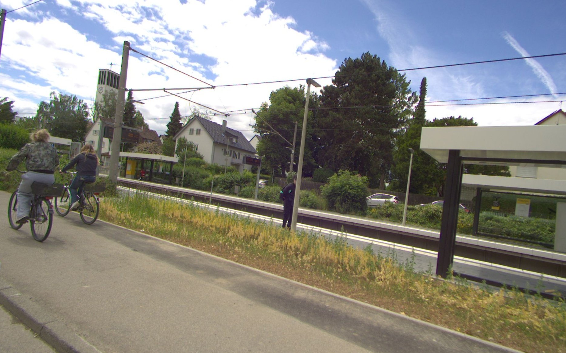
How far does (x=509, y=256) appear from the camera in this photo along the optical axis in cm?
1267

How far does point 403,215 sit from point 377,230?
3153 mm

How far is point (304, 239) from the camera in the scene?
6240 mm

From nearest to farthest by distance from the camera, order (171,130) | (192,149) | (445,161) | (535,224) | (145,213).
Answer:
(445,161) → (145,213) → (535,224) → (192,149) → (171,130)

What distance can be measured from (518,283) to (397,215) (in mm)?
12596

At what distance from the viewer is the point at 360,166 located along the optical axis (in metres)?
35.1

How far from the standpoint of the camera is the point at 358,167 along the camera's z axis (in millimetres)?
34133

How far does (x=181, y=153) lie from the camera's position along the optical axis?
47.7 m

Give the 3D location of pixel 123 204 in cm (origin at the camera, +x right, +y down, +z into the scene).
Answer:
(-491, 83, 924)

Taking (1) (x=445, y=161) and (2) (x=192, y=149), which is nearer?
(1) (x=445, y=161)

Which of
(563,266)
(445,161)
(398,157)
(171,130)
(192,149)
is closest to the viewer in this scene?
(445,161)

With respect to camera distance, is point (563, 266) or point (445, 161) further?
point (563, 266)

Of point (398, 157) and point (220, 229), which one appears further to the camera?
point (398, 157)

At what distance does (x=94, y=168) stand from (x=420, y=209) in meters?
17.1

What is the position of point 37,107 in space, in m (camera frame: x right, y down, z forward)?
(-64.28, -17.38, 79.43)

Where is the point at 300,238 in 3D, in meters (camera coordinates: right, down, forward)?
(0.37, 1.25, 6.23)

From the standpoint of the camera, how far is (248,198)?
24802 mm

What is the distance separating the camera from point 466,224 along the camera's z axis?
52.0 feet

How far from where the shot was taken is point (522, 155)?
5345 mm

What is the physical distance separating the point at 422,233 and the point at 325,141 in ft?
84.6

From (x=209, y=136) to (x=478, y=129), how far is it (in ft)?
161

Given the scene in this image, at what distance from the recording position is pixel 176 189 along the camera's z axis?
2561cm

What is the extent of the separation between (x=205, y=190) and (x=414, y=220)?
1823 cm
